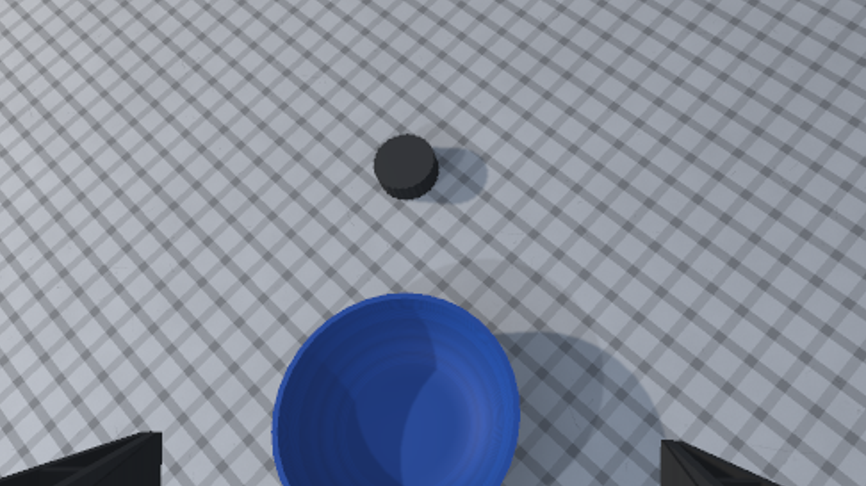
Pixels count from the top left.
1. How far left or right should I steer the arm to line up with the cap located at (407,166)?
2.4 cm left
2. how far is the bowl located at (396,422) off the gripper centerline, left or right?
2.5 cm left
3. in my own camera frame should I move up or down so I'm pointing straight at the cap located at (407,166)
up
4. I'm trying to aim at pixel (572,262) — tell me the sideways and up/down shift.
6.8 cm right, 1.3 cm up
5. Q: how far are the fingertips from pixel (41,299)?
41.5 cm
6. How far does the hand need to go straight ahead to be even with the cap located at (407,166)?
31.8 cm
